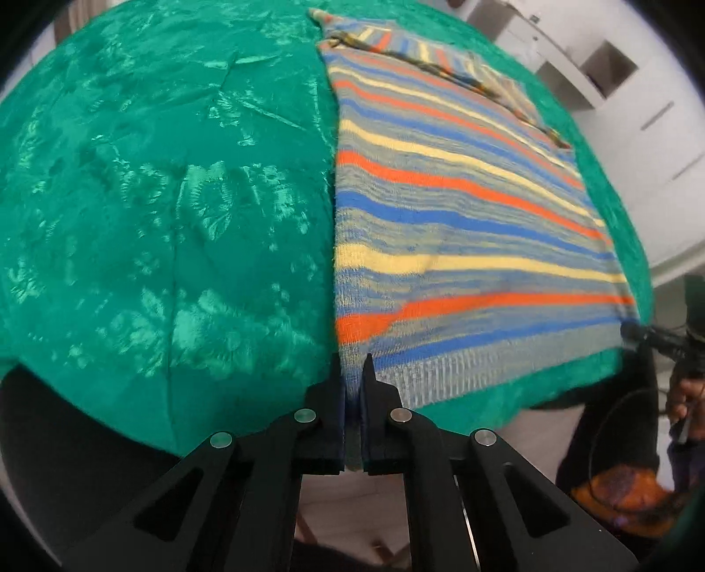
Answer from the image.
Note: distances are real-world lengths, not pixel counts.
What's the as-the-crow-flies distance from pixel column 347, row 161 to pixel column 206, row 334?
Answer:
approximately 10.4 cm
Which one is farther, camera-wise: pixel column 250, row 440 or pixel column 347, row 161?
Answer:
pixel column 347, row 161
Taking depth into account, what's the distance between pixel column 250, row 440 and pixel column 356, row 452?
Answer:
approximately 4.9 cm
Find the distance between pixel column 510, row 252 and pixel column 236, row 106.
Answer:
approximately 19.0 cm
What's the distance from my viewpoint to pixel column 510, row 252?
Answer:
approximately 13.9 cm
Which sits in front relative to the camera, pixel column 206, row 334 or pixel column 236, row 106?
Answer:
pixel column 206, row 334
